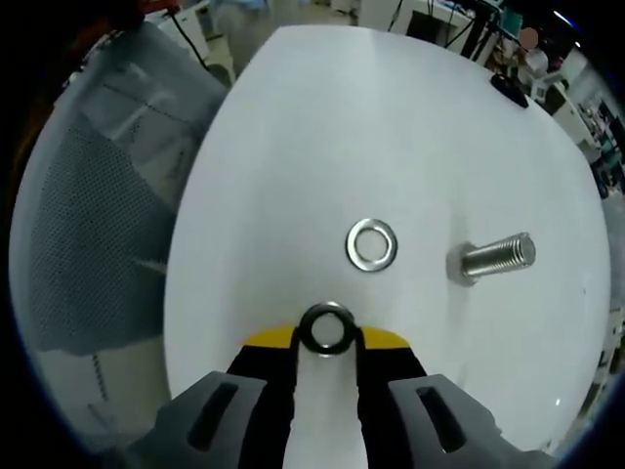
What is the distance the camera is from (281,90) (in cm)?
17.1

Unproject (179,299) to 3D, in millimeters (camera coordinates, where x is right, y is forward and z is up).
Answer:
(-106, 125, -46)

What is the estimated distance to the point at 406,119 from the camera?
0.522 feet

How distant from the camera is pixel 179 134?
0.152m

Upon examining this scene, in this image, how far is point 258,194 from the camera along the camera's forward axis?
14.2 cm

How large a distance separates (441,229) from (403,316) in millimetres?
69

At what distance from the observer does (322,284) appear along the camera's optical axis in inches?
5.01

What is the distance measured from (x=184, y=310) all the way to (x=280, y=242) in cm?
9.1

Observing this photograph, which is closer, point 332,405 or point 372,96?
point 332,405

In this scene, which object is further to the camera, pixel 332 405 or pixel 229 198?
pixel 229 198

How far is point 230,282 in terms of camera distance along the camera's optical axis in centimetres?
12.8

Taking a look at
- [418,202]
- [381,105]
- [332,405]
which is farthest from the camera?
[381,105]

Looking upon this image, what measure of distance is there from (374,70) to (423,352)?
285mm

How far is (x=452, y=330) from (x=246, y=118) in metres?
0.246

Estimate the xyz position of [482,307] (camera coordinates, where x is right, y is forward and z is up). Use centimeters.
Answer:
(12.8, 11.9, -5.4)

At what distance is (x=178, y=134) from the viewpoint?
0.496ft

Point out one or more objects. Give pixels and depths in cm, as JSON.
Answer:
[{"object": "white table", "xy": [294, 147], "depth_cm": 15.1}, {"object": "dark washer", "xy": [327, 317], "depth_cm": 12.2}, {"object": "upright bolt", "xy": [488, 256], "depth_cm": 9.0}]

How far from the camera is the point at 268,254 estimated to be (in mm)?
132
